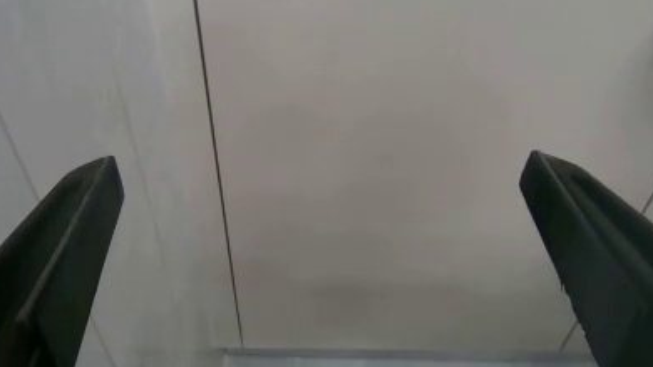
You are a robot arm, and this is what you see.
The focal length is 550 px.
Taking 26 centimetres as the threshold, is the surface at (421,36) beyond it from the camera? Yes.
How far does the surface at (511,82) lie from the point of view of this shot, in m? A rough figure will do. ~0.46 metres.
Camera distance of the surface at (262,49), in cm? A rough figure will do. ~43 centimetres.
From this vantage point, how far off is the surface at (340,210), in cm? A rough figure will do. ~55 centimetres.
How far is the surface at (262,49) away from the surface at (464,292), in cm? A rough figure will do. ~38 centimetres.
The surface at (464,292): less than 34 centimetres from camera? No.
